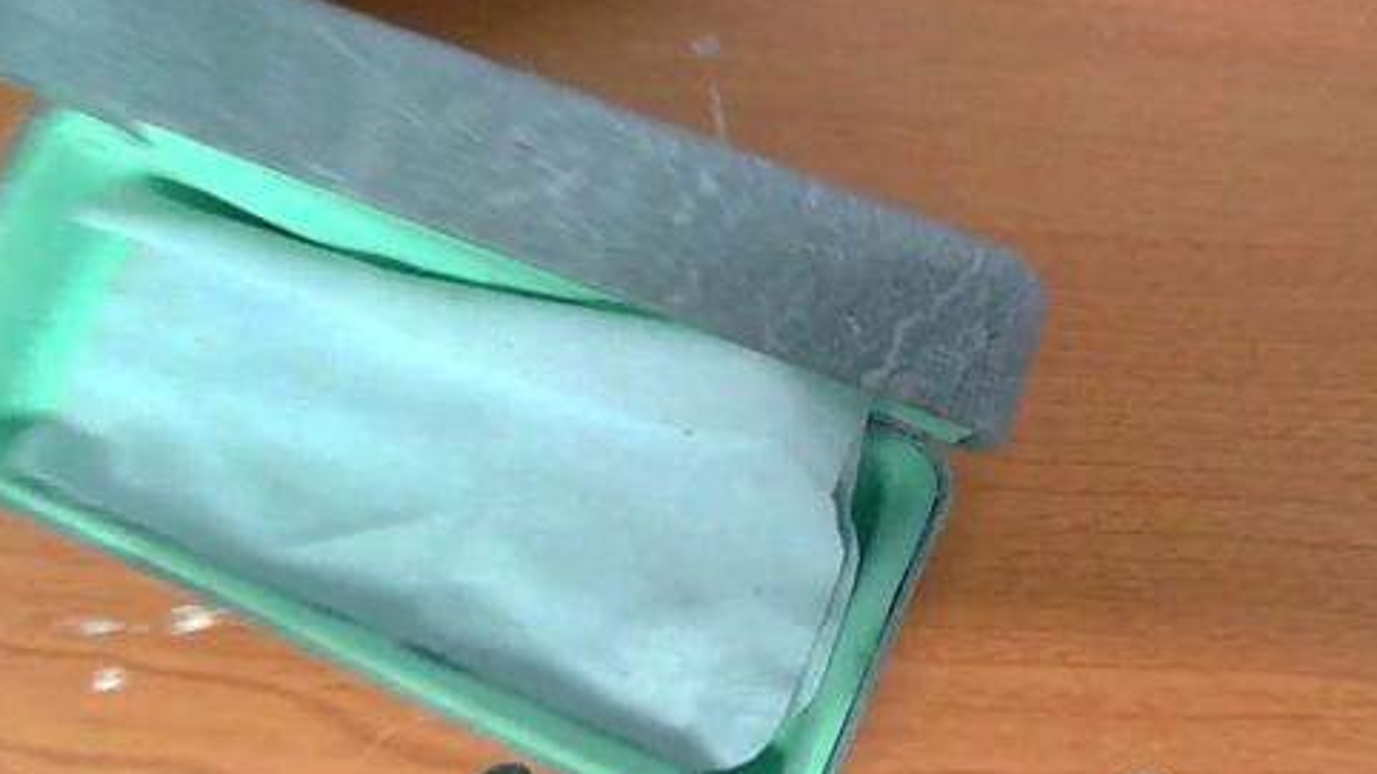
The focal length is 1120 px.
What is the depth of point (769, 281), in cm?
10.2
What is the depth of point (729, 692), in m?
0.17
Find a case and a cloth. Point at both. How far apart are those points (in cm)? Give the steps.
Case: pixel (187, 72), depth: about 10.8 cm
Cloth: pixel (572, 501), depth: about 17.7 cm
Difference across the image: about 5.1 cm
Depth difference = 17.7 - 10.8 = 6.9 cm
Total distance = sqrt(difference across the image^2 + depth difference^2) = sqrt(5.1^2 + 6.9^2) = 8.6 cm
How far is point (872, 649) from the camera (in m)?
0.16
